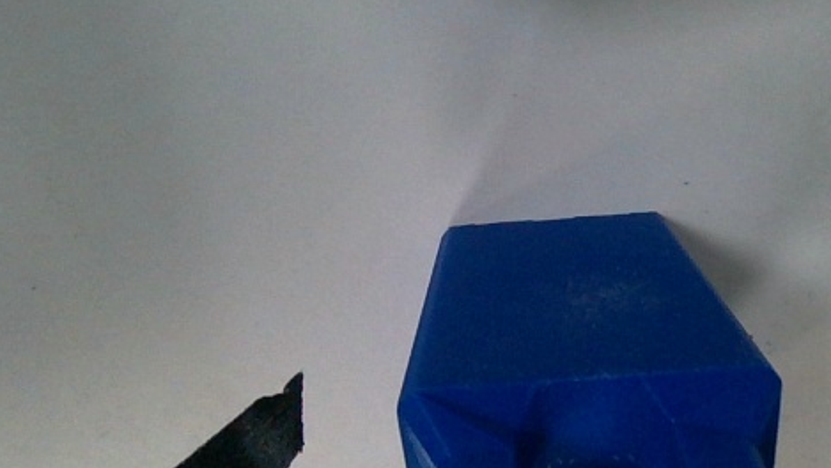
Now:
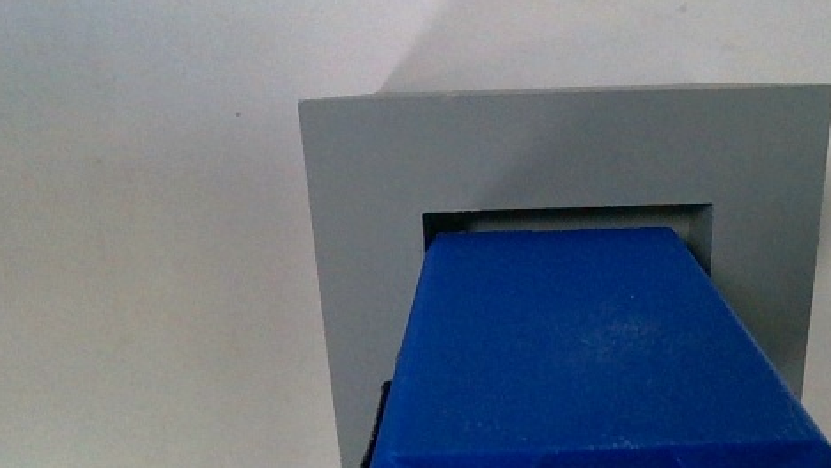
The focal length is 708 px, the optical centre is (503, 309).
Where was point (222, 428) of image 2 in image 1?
out of view
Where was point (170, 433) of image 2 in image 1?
out of view
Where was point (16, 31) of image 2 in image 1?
out of view
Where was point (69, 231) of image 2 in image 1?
out of view
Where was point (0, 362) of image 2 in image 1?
out of view
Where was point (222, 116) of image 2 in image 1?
out of view
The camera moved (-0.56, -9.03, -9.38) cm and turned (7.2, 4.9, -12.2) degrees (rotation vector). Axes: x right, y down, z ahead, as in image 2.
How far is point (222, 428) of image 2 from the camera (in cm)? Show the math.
In image 1: out of view, so can't triangulate
Estimated depth ≈ 21.8 cm
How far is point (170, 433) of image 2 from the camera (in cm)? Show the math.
In image 1: out of view, so can't triangulate
Estimated depth ≈ 21.8 cm
